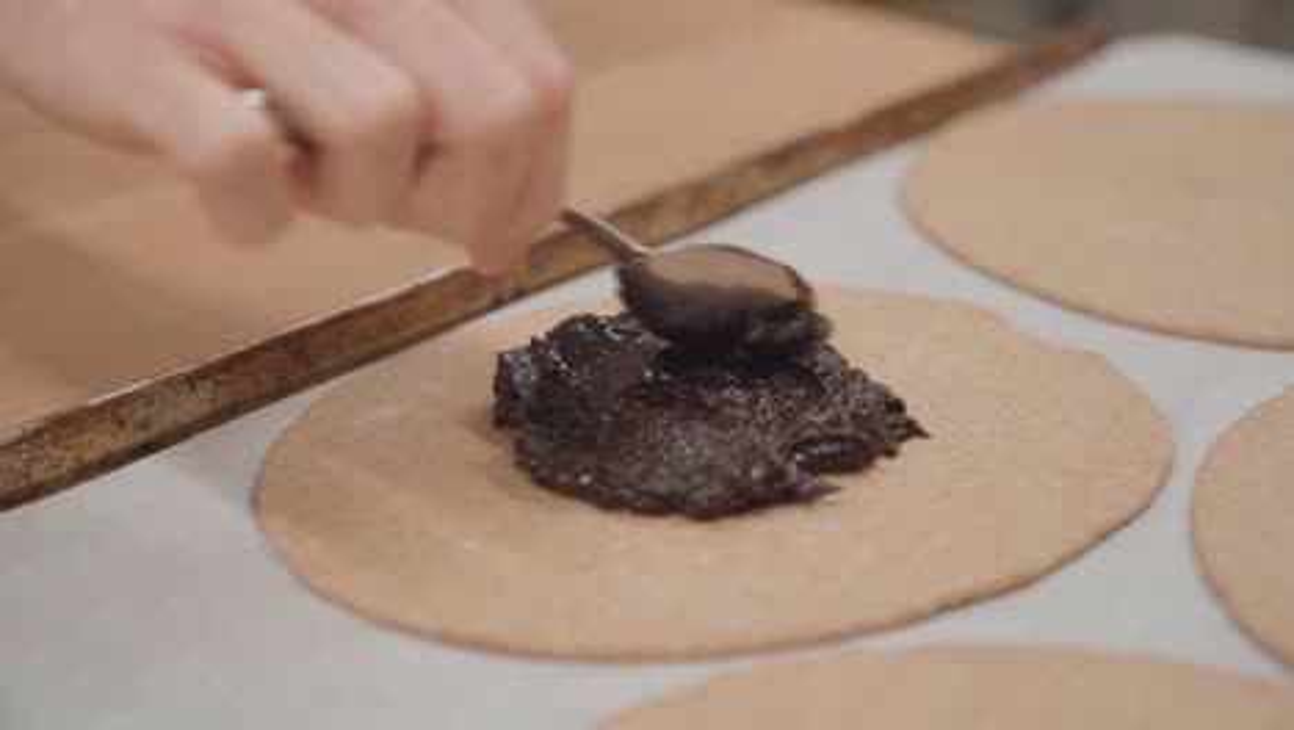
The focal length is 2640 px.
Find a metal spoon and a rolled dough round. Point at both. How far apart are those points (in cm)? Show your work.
Metal spoon: at (684, 283), depth ≈ 54.1 cm
Rolled dough round: at (728, 582), depth ≈ 50.0 cm
Offset in the image plane ≈ 5.8 cm
Depth offset = 54.1 - 50.0 = 4.1 cm
Distance = √(offset in the image plane² + depth offset²) = √(5.8² + 4.1²) = 7.1 cm
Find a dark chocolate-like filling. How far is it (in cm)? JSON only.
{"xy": [689, 421], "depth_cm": 53.4}
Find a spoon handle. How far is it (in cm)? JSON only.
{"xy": [604, 233], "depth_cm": 55.1}
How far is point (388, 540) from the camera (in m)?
0.52
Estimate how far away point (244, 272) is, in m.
0.64
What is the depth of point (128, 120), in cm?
49.0
